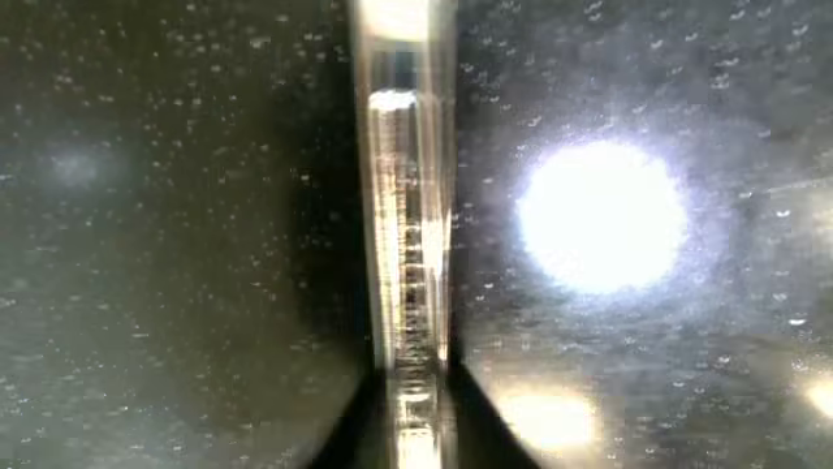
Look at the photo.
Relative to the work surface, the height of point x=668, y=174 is 0.000m.
